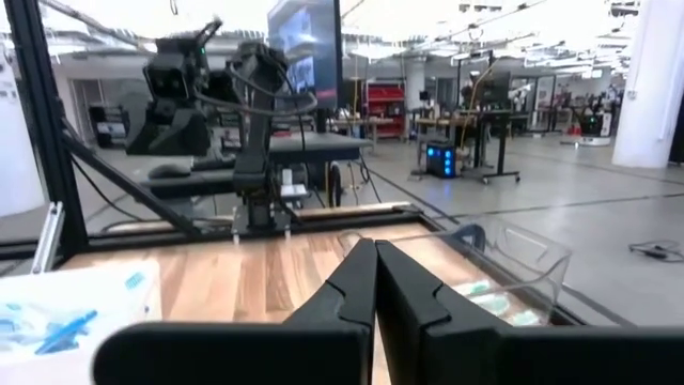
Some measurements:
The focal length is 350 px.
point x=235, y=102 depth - 0.55 m.
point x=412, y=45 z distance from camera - 5.46 m.
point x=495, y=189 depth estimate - 4.61 m.
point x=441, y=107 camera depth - 5.44 m.
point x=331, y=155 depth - 1.24 m.
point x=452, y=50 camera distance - 5.55 m.
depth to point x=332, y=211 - 0.90 m.
